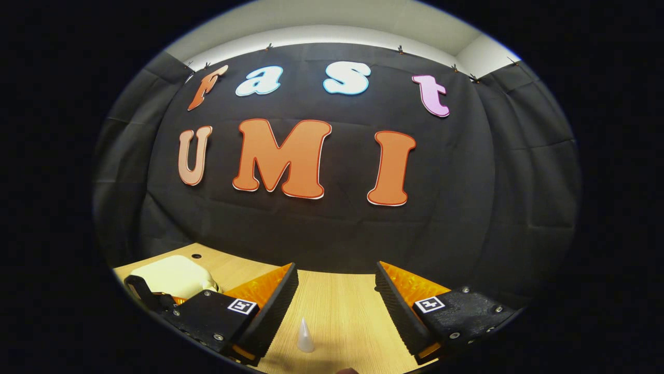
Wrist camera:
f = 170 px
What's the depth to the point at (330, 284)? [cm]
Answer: ~57.1 cm
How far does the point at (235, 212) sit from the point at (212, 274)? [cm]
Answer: ~32.8 cm
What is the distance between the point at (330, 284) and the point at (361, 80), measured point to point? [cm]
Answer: ~95.1 cm
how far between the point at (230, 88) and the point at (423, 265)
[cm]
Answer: ~137.0 cm
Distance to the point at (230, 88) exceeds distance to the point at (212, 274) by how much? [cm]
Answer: ~8.5 cm
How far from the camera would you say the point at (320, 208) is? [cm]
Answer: ~60.3 cm
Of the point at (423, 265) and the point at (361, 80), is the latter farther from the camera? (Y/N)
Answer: N
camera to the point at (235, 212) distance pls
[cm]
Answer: ~60.8 cm
